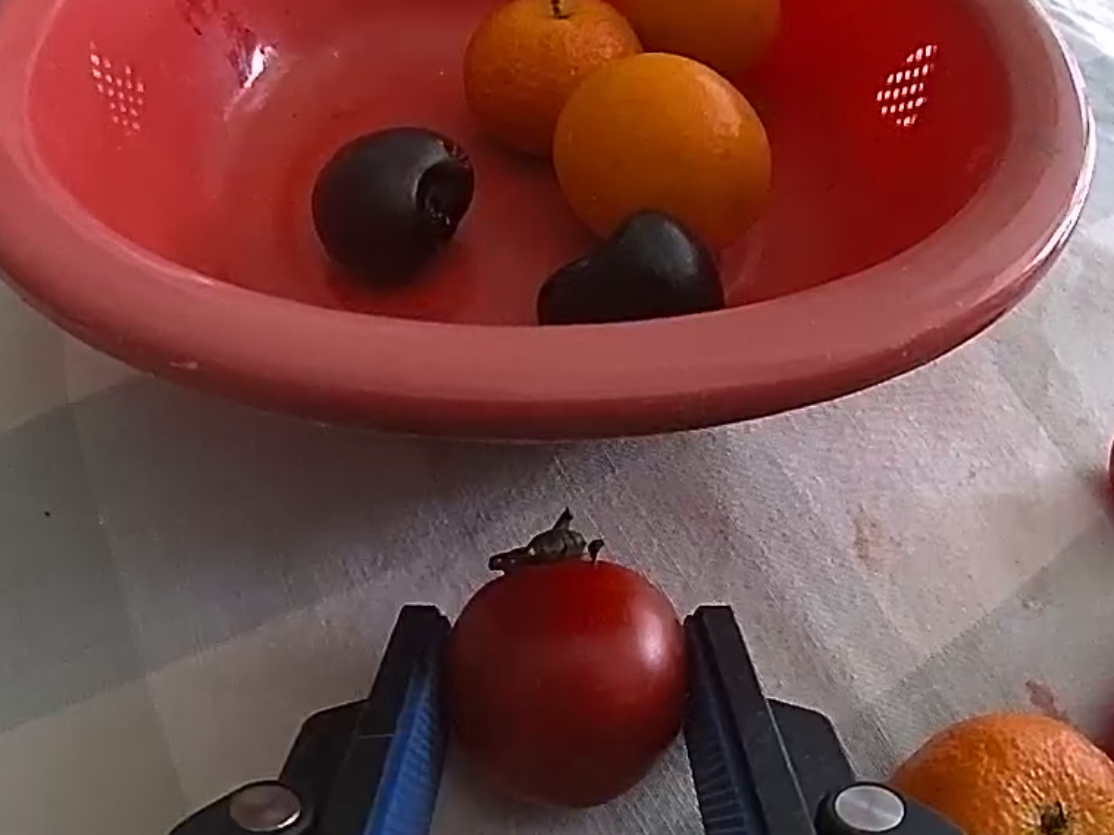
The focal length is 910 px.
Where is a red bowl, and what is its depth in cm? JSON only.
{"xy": [155, 90], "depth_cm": 16.5}
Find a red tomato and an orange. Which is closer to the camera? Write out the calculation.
Red tomato: pixel (563, 660), depth ~ 10.4 cm
Orange: pixel (653, 130), depth ~ 14.8 cm
Compare the depths: 10.4 < 14.8
Answer: red tomato
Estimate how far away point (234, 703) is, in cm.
12.1
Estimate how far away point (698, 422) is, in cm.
8.5
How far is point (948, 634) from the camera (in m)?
0.134
